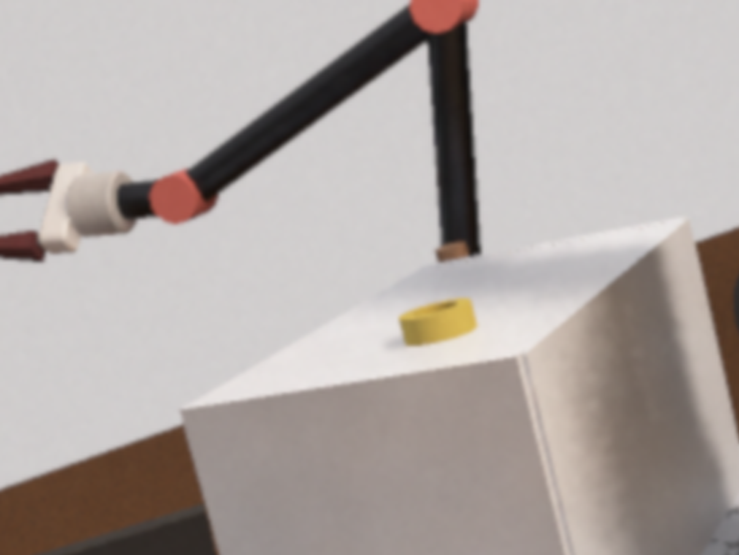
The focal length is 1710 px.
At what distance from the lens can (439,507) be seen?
107.8cm

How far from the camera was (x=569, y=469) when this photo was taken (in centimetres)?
107.2

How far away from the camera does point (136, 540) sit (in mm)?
995

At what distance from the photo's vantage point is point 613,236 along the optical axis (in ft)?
4.64
